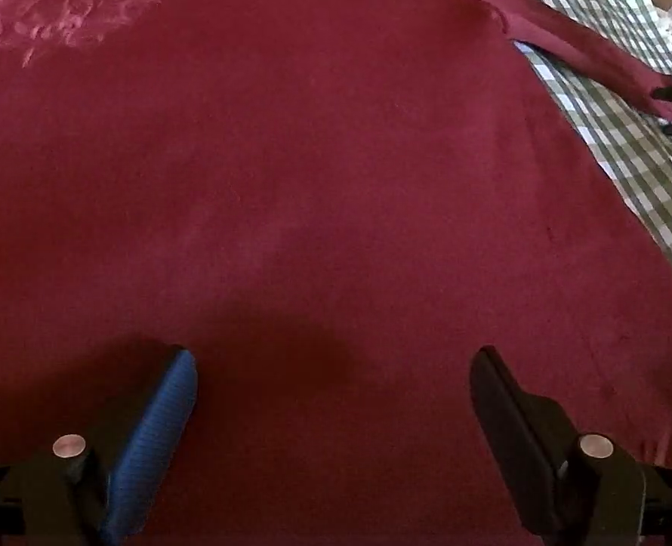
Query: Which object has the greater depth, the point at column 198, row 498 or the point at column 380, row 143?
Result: the point at column 380, row 143
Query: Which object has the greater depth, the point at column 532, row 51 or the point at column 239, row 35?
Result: the point at column 532, row 51
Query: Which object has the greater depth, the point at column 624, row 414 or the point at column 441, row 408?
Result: the point at column 624, row 414
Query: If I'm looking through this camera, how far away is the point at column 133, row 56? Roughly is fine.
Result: 16 cm
